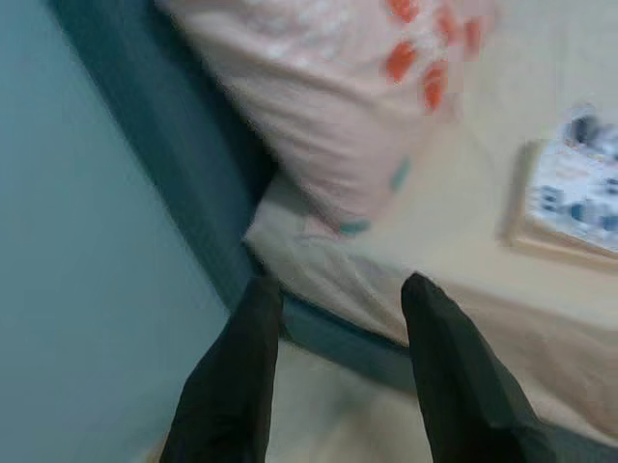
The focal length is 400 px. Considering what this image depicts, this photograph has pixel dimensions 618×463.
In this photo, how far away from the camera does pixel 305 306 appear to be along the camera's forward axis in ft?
2.060

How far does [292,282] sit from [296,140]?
215 mm

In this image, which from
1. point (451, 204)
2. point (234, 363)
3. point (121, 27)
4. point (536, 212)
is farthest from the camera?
point (451, 204)

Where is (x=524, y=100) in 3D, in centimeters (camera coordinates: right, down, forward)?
(32.0, -19.8, 58.0)

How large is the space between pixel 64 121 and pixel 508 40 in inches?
28.27

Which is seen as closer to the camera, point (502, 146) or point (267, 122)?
point (267, 122)

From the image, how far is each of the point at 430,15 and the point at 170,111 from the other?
0.347 metres

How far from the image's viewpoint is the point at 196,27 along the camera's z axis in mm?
338

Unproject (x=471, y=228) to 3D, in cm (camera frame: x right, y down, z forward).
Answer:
(19.0, -0.5, 46.1)

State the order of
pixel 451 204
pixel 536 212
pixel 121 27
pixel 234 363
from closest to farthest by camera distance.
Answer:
pixel 234 363 → pixel 121 27 → pixel 536 212 → pixel 451 204

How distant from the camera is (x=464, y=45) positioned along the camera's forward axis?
59.4 cm

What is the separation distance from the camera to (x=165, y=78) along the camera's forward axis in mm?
395

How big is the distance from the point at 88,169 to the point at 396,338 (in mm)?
432

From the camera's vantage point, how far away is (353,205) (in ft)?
1.503

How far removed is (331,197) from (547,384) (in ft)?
1.038

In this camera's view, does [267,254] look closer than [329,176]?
No

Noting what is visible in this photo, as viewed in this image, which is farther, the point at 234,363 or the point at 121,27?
the point at 121,27

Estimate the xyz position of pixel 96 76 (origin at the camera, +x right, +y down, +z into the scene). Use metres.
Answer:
(-0.209, -0.151, 0.375)

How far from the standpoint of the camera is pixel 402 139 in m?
0.474

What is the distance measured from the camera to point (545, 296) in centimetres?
38.9

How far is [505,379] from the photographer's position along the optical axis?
0.226 feet

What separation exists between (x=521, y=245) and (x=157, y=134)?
413 mm

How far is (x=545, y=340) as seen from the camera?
1.274 feet
